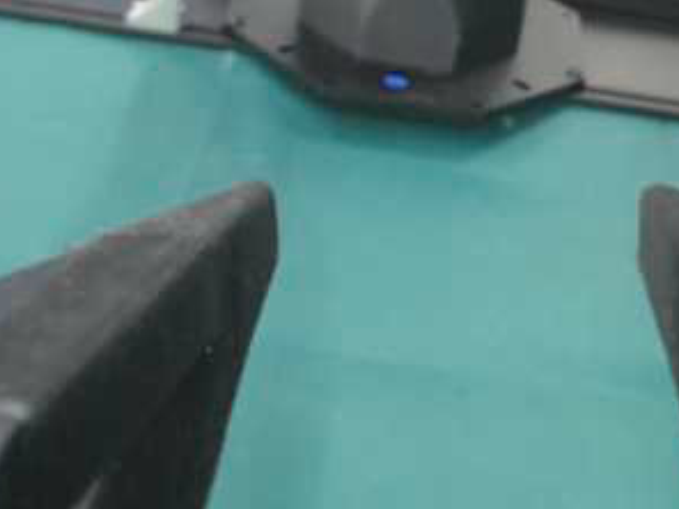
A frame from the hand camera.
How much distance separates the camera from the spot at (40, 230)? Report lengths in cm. 69.3 centimeters
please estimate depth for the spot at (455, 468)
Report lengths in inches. 23.2 inches
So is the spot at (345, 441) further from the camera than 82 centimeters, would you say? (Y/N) N
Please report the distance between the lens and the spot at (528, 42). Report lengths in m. 0.878 meters
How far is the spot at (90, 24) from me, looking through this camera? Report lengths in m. 0.869 meters
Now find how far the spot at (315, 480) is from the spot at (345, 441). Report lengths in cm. 2.6 centimeters
